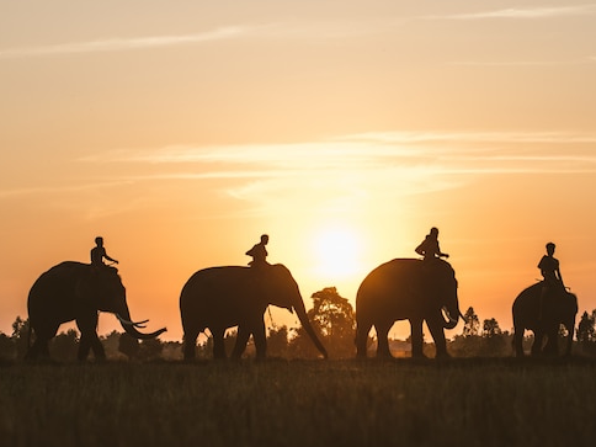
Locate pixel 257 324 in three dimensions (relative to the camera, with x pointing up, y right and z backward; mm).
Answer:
(-3116, -1234, -40389)

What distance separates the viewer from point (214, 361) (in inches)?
1380

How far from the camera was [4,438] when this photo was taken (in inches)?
560

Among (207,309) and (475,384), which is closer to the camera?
(475,384)

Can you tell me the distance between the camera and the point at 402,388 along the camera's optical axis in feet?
67.6

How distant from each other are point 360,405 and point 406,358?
20697mm

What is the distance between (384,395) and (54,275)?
2521 cm

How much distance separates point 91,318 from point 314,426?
27090 mm

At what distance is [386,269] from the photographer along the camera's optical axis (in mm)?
42895

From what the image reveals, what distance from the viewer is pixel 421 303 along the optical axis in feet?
132

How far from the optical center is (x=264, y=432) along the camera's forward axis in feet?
48.5

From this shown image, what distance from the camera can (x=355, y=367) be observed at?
30.4 m

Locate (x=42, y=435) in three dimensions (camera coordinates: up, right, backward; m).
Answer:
(-2.37, -2.86, -14.71)

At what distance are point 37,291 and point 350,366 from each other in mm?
14963

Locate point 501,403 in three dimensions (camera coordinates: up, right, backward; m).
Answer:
(-2.43, 2.76, -17.67)

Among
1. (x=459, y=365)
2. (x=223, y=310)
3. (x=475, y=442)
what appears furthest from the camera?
(x=223, y=310)

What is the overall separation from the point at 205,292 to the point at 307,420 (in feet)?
85.0

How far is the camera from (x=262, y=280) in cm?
4064

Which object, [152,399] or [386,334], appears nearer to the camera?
[152,399]

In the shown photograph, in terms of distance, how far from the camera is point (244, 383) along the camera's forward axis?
22665 mm

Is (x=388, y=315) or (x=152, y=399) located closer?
(x=152, y=399)

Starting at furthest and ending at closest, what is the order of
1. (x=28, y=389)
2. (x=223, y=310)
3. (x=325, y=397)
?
(x=223, y=310)
(x=28, y=389)
(x=325, y=397)

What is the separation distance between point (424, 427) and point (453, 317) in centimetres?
2582
